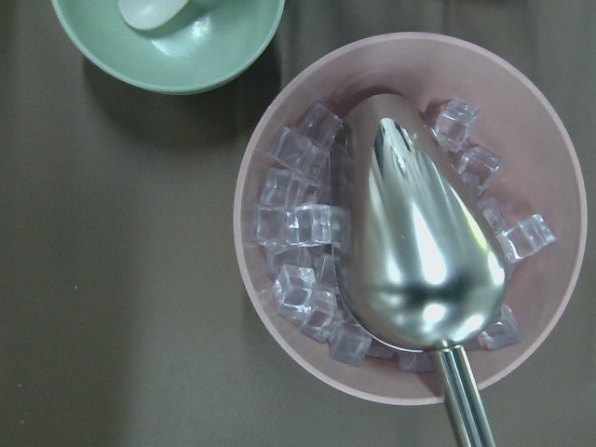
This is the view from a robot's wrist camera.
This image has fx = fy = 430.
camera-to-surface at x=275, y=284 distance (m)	0.253
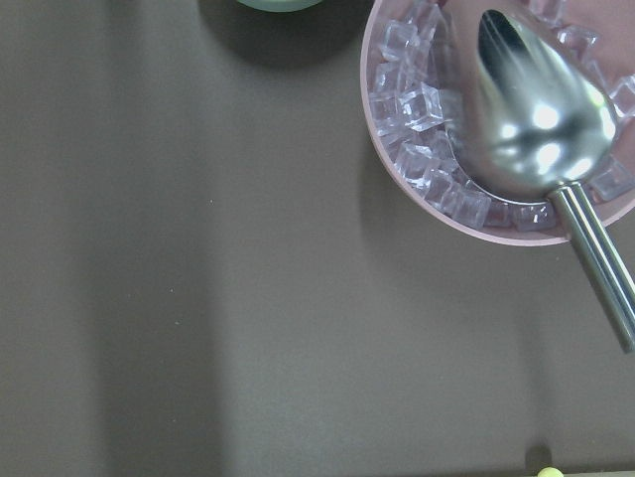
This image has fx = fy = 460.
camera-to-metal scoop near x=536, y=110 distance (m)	0.265
